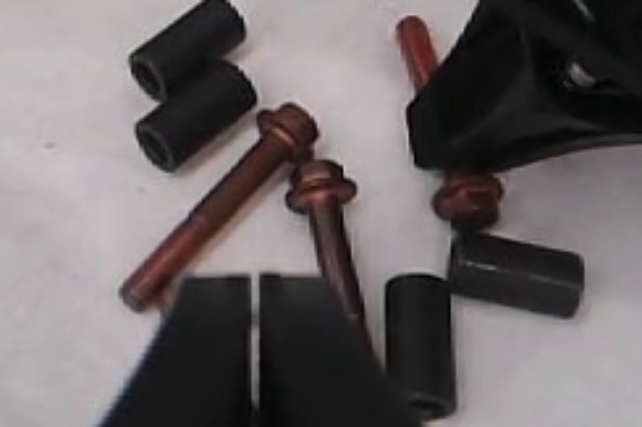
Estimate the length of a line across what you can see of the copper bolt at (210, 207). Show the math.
Physical span ≈ 7.3 cm
Edge pixels: (121, 293), (308, 113)
Span in pixels = √((308 - 121)² + (293 - 113)²) = 260 px
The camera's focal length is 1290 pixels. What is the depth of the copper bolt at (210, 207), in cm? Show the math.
Depth = focal length · physical span / span in pixels = 1290 · 7.3 / 260 = 36.2 cm
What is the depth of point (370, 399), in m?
0.091
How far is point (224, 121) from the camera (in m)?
0.371
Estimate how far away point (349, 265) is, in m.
0.349
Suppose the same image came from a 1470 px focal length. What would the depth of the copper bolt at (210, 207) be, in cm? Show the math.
Depth = focal length · physical span / span in pixels = 1470 · 7.3 / 260 = 41.3 cm
